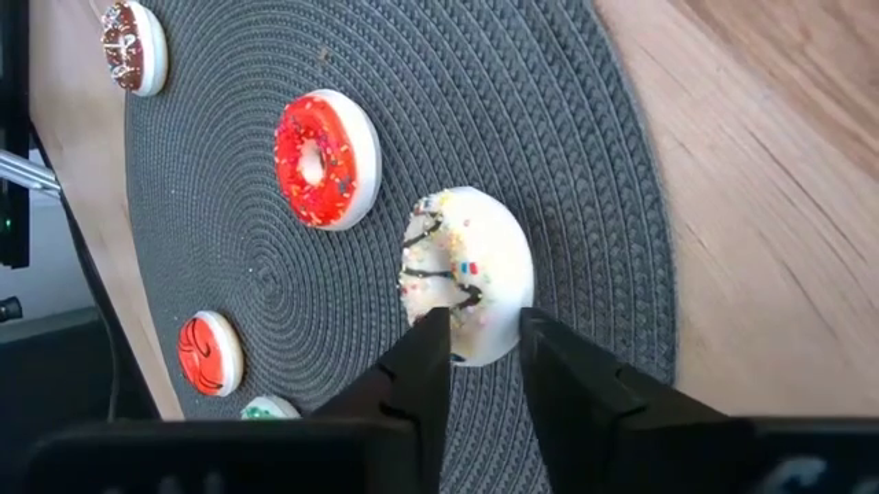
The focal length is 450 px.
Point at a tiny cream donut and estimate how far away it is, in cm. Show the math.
Location: (469, 268)
Endpoints: (466, 187), (466, 365)
Apparent span = 365 − 187 = 178 px
Real span ≈ 4.9 cm
Distance = focal length × real span / apparent span = 450 × 4.9 / 178 = 12.4 cm
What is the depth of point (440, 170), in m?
0.14
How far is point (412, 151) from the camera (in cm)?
14.9
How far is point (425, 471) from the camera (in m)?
0.07
